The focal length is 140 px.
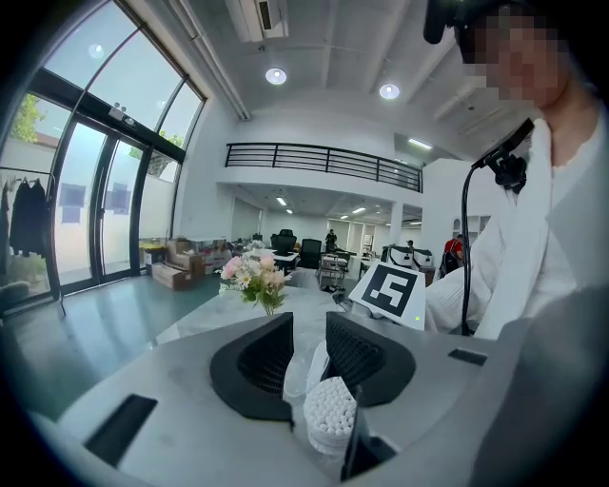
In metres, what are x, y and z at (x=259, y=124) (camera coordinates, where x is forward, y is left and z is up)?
(3.623, 1.525, 3.762)

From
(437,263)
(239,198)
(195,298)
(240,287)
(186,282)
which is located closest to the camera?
(240,287)

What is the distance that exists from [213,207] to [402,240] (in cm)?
810.5

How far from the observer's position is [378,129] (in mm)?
3592

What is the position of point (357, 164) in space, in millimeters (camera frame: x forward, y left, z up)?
(3686, -1409, 2276)

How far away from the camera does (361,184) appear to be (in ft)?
11.568

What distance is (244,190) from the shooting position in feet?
17.224

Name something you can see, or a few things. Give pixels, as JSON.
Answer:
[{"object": "clear lid", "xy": [306, 366]}]

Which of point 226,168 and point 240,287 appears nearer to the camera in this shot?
point 240,287

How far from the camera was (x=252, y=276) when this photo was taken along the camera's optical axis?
1.010 feet

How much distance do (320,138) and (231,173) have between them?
2.732 meters

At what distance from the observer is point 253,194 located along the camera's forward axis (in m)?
5.579

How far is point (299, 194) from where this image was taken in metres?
4.939

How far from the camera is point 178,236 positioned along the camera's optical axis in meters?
2.545

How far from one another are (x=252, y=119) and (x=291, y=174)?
8.449 feet

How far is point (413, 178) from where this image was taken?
12.082ft

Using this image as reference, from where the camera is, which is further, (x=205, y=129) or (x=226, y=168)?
(x=226, y=168)

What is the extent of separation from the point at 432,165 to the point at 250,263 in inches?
207.51
